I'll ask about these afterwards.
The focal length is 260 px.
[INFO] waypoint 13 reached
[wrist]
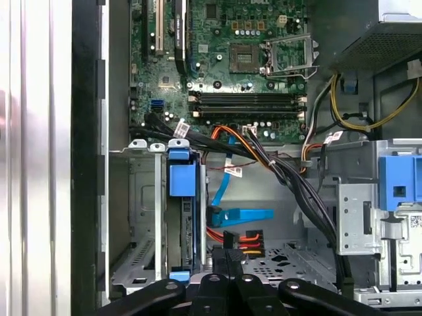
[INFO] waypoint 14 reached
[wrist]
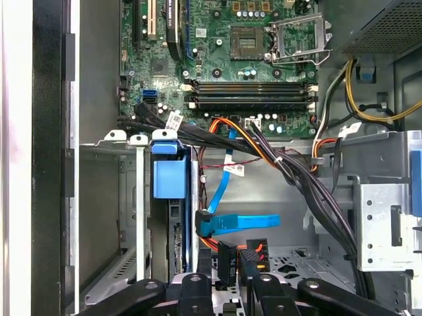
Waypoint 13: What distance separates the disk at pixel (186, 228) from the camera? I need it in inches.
8.8
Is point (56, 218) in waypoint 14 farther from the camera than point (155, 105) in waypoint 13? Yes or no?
no
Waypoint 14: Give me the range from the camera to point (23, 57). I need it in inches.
13.4
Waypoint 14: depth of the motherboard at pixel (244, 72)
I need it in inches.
12.8
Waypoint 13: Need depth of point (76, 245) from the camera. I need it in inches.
7.8
